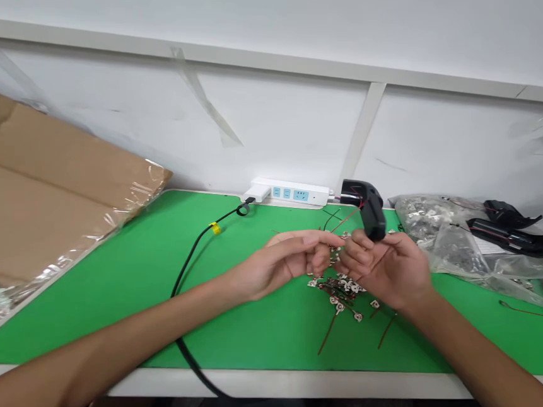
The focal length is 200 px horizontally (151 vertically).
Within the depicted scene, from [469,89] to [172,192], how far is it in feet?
2.02

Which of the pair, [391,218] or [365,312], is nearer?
[365,312]

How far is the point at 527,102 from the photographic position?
0.777ft

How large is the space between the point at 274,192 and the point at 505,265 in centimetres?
46.9

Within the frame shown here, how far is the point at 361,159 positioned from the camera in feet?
1.29

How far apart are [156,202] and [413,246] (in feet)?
1.63

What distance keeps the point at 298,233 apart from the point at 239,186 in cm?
32.1

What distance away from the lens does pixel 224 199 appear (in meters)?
0.49

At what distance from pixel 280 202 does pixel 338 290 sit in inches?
11.08

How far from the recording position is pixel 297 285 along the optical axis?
0.30 m

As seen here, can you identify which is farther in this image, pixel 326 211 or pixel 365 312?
pixel 326 211

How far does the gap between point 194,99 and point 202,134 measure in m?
0.08

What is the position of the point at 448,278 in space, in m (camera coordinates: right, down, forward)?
(0.303, 0.173, 0.281)

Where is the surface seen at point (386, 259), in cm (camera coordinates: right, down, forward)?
(14.6, 9.5, 22.8)

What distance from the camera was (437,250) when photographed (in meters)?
0.30

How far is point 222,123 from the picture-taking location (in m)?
0.40

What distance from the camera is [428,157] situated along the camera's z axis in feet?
1.21

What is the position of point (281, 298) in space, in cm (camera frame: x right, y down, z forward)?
(1.6, 18.0, 28.9)

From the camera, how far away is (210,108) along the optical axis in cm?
38.0

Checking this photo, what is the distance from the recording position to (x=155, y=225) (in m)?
0.43
